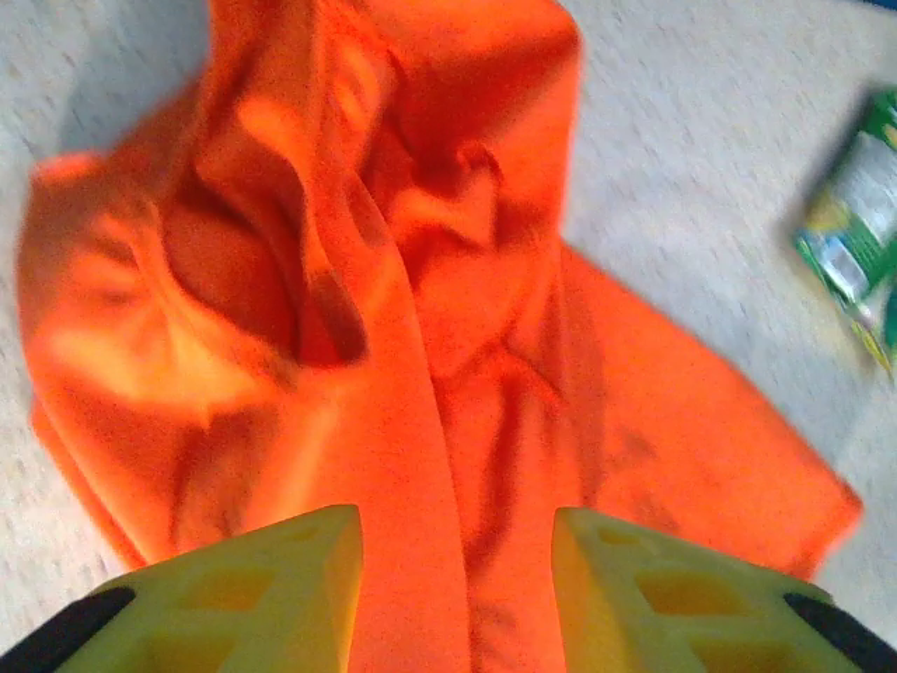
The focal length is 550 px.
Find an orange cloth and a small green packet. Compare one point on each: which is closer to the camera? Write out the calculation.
Orange cloth: at (310, 297), depth ≈ 19.6 cm
Small green packet: at (848, 230), depth ≈ 34.3 cm
Depths: 19.6 < 34.3
Closer: orange cloth
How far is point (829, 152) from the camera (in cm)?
37.0
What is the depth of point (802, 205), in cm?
36.1
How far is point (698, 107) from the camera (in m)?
0.33
